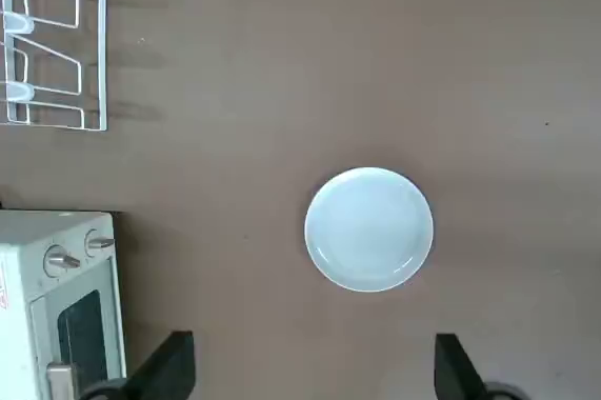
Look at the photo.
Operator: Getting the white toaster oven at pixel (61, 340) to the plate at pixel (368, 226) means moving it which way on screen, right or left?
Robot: right
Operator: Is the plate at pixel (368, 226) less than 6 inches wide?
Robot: no
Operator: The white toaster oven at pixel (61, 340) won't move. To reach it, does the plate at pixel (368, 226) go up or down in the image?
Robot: down
